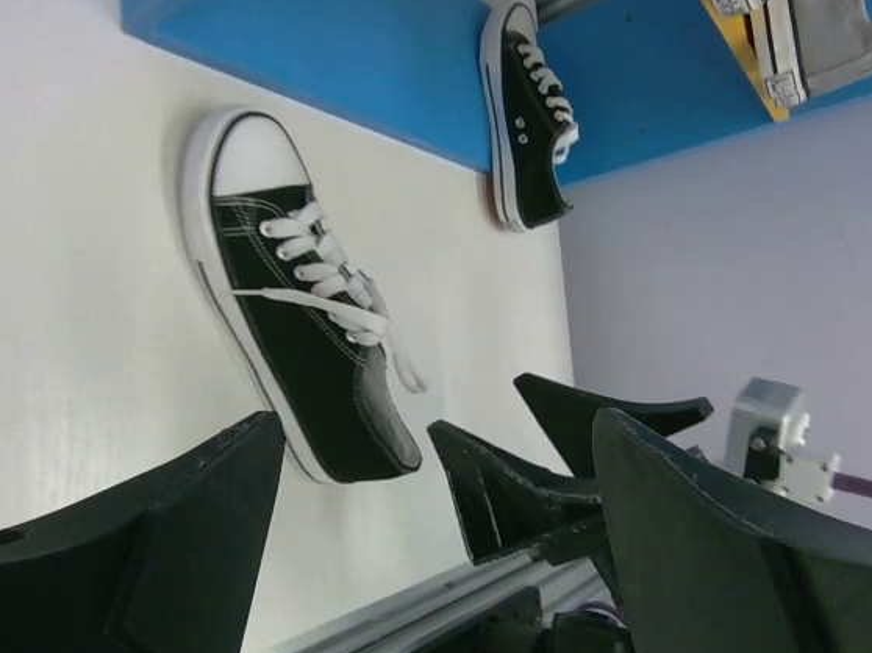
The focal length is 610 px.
Q: In this wrist-cam shot, is the black shoe located at (307, 316) on the left or the right side of the fingers?
A: left
Q: Estimate how much forward motion is left before the fingertips draw level with the black shoe located at (307, 316). I need it in m.
A: approximately 0.175 metres
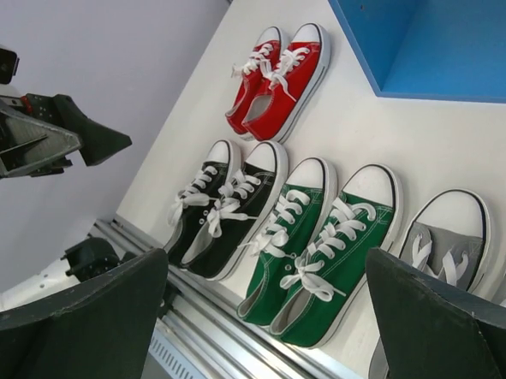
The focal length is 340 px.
Q: In this wrist-cam shot, is the grey sneaker located at (448, 237) on the left or the right side of the fingers?
A: right
Q: Estimate how much forward motion is left before the fingertips draw level with the black shoe located at (248, 200). I need it in m.
A: approximately 0.277 metres
